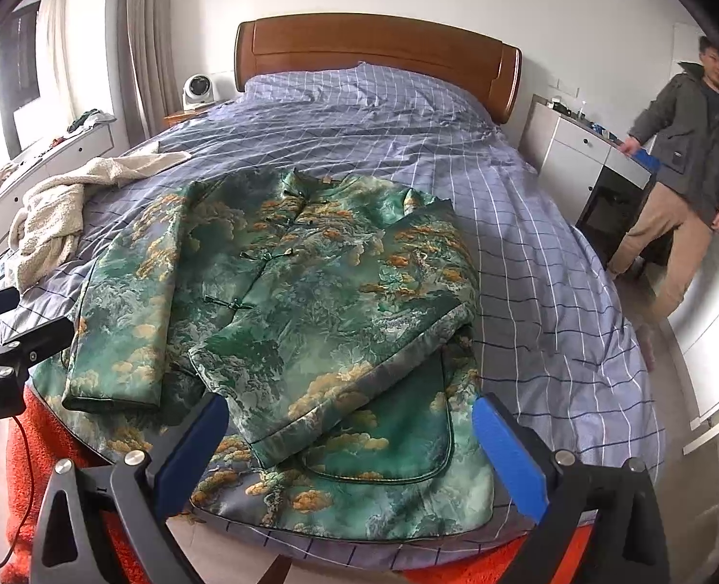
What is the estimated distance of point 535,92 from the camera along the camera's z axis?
4.460 ft

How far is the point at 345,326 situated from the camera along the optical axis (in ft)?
0.942

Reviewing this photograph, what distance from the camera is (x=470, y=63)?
4.171 ft

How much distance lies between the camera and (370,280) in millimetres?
335

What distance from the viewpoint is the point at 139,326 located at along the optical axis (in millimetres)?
260

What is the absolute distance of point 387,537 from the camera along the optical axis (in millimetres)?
174

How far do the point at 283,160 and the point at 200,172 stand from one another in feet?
0.688

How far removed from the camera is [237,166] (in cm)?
62.9

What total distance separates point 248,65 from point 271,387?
6.878 feet

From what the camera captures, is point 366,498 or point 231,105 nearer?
point 366,498

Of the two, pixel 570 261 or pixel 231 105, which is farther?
pixel 231 105

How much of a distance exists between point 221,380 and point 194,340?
7.9 centimetres

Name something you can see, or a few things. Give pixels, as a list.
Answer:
- orange shaggy rug [65, 450]

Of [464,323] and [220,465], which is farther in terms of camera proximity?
[464,323]

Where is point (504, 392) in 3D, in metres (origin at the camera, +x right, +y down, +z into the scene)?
(0.168, 0.114, 0.299)

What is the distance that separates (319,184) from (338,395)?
0.452 m

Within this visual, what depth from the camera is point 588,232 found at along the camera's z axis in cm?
169.1

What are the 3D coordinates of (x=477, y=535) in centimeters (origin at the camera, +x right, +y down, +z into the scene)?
(11.5, 22.7, 19.1)
